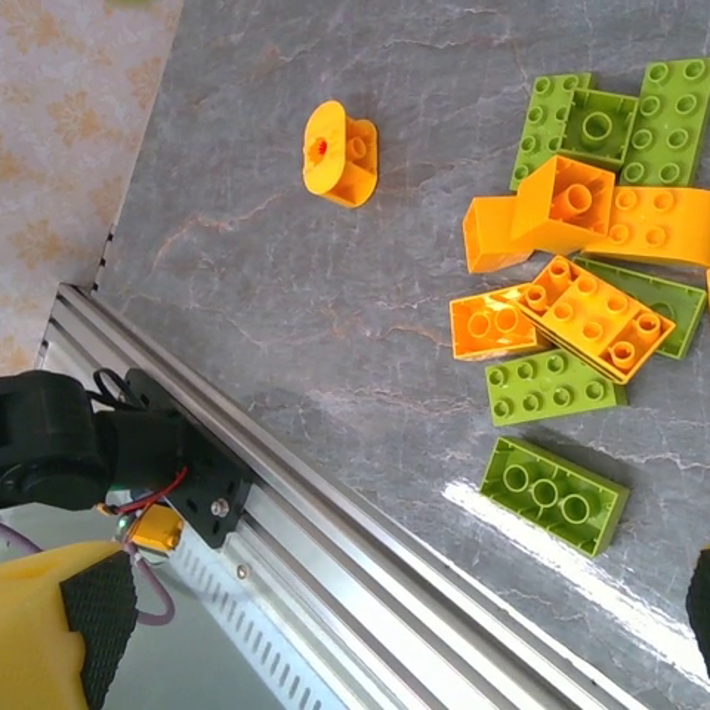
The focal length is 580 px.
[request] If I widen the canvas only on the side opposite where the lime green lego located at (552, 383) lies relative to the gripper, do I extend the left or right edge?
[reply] left
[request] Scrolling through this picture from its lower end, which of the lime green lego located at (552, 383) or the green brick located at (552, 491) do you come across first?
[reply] the green brick
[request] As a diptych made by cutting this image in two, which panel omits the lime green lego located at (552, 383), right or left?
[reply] left
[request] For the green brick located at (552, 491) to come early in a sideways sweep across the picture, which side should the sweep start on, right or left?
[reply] right
